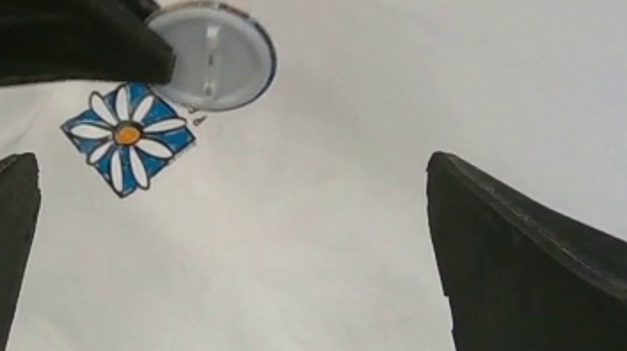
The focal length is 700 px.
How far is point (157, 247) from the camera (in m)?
0.458
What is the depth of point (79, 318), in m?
0.442
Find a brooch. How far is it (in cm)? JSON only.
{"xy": [214, 54], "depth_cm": 20.6}
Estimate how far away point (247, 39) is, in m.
0.202
